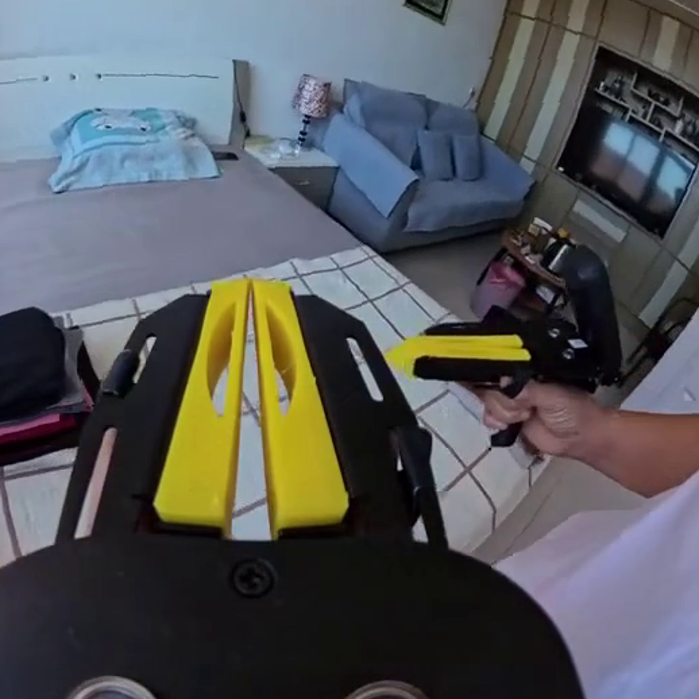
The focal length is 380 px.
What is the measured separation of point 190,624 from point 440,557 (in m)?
0.040

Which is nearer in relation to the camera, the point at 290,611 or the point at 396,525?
the point at 290,611

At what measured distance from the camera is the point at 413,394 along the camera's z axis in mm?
540

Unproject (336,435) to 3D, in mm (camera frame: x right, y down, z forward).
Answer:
(-2, 18, 81)

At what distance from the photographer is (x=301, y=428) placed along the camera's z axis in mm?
81

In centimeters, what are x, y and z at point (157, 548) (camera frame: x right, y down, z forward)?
(-2.7, 3.2, 5.0)

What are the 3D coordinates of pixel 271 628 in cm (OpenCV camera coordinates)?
(-0.8, 4.0, 4.6)

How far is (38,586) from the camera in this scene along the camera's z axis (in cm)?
3.8

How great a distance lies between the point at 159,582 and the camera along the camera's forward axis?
46 millimetres

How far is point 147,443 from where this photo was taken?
68mm

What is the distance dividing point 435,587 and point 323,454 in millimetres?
34

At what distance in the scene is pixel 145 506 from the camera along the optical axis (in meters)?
0.061

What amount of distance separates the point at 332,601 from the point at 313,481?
25 millimetres

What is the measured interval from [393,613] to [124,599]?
0.128ft

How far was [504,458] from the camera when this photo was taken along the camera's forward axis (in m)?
0.520

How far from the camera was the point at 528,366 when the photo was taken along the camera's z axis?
0.238 m

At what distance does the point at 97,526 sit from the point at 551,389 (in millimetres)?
273

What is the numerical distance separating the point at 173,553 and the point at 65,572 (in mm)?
18

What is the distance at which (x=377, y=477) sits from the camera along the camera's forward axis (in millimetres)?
75
